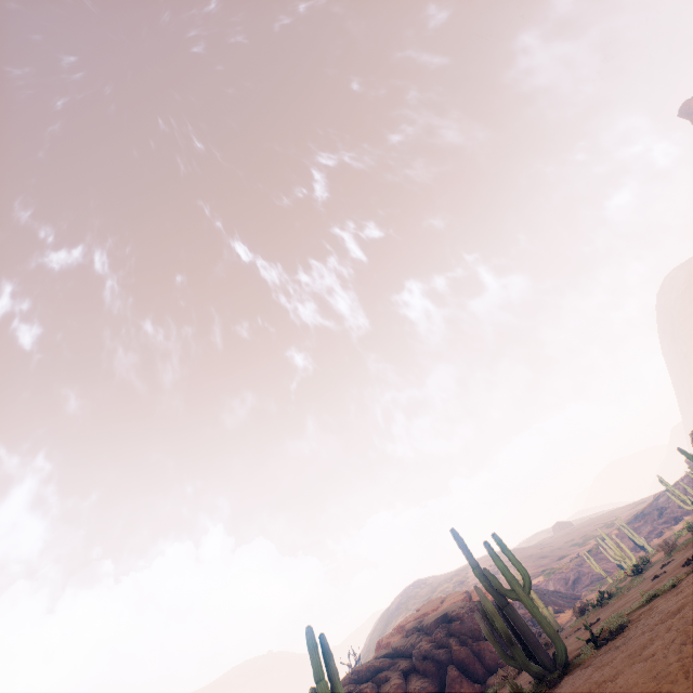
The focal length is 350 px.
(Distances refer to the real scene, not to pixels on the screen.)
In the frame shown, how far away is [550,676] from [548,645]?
1022 centimetres

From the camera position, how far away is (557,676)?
795 cm

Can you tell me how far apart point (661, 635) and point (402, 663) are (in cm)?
1833

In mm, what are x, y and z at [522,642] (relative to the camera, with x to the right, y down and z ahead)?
(4709, 7926, 9273)

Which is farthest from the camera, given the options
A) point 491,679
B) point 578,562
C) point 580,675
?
point 578,562

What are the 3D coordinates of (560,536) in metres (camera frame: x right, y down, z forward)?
(48.10, 42.74, 77.94)

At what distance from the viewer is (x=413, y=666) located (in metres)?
18.2

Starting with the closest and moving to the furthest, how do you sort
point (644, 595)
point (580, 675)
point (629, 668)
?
point (629, 668), point (580, 675), point (644, 595)

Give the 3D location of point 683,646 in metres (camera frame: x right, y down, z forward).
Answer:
(4.23, 3.77, 4.34)

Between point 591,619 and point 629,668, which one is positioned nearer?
point 629,668

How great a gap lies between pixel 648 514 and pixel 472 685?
198 ft

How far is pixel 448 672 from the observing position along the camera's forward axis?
16.5m

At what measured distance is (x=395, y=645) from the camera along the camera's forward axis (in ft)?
66.5

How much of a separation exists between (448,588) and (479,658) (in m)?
63.1

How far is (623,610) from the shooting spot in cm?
1083

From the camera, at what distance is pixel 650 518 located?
55.4 m

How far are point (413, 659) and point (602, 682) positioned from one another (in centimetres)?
1702

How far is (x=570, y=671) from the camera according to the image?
799 cm

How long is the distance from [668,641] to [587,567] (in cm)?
6329

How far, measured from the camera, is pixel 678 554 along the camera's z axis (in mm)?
14789

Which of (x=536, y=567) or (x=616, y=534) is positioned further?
(x=536, y=567)

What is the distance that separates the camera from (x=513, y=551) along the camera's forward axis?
7581cm

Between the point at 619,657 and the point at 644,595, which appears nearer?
the point at 619,657
